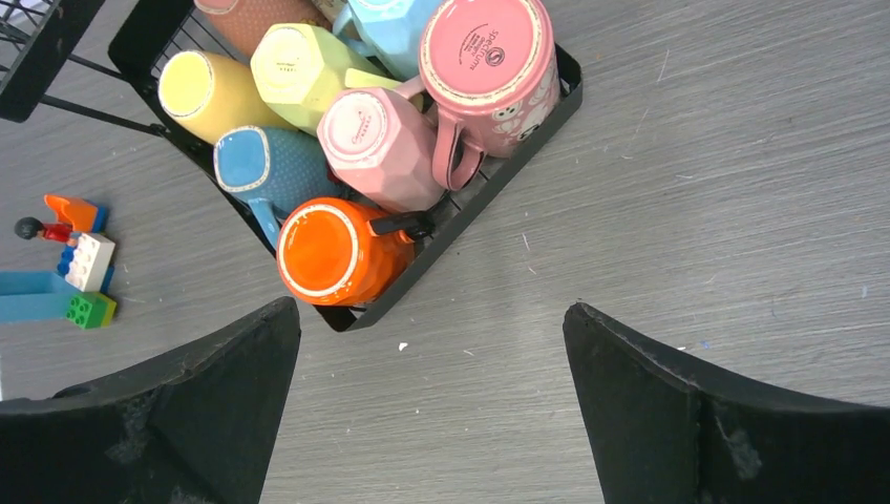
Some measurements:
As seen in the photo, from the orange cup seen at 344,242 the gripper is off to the right.
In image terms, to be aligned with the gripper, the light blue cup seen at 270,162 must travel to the right.
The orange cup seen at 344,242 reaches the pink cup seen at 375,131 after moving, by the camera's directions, 2.7cm to the right, 7.3cm up and 3.2cm back.
